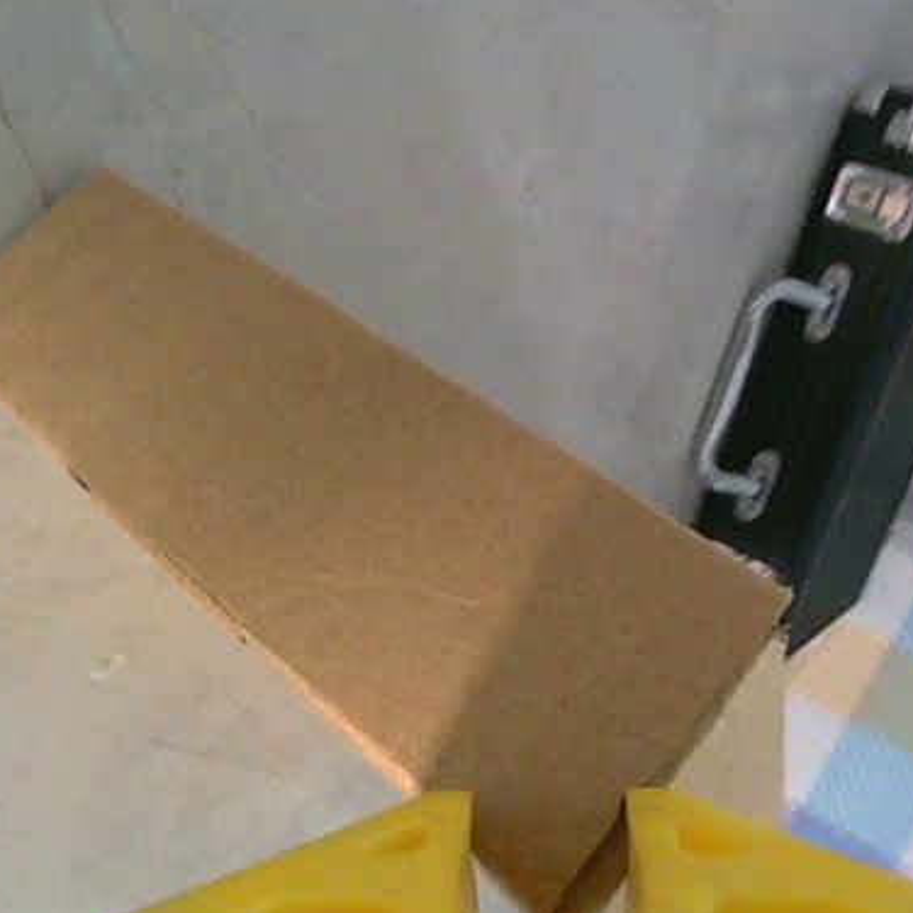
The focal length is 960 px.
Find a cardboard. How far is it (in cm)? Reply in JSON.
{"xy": [522, 636], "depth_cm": 10.2}
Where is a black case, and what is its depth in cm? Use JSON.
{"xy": [853, 346], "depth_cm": 44.8}
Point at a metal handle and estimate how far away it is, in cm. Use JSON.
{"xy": [819, 298], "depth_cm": 44.2}
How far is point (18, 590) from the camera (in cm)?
18.9
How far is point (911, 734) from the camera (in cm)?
82.5
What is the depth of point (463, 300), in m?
0.270
